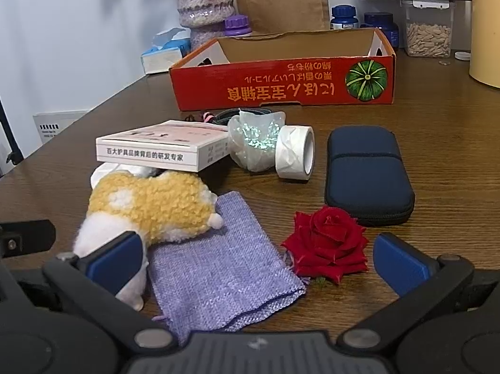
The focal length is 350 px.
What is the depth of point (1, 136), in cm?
143.1
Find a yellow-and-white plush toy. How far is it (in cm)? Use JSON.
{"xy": [149, 206], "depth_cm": 25.4}
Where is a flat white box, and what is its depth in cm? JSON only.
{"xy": [163, 144], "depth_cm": 27.6}
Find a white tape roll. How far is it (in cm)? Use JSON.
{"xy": [296, 152], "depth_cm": 31.2}
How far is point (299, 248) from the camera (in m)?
0.23
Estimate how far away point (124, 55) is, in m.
1.02
